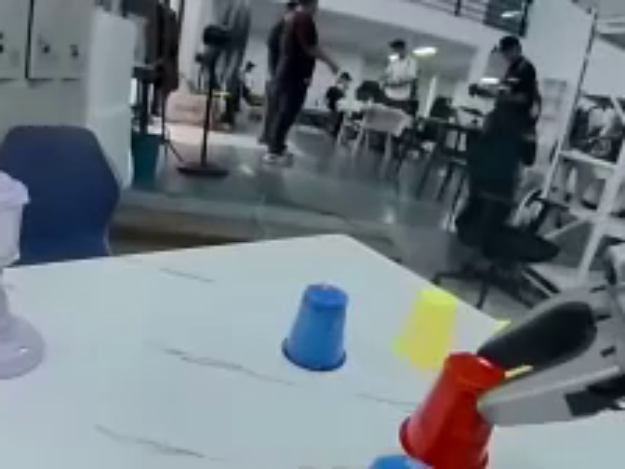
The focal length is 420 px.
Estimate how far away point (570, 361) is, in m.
0.23
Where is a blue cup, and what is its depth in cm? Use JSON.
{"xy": [316, 336], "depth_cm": 43.6}
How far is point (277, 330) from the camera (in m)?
0.50
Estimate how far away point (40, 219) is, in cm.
121.0
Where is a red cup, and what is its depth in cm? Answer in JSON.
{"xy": [447, 434], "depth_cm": 28.4}
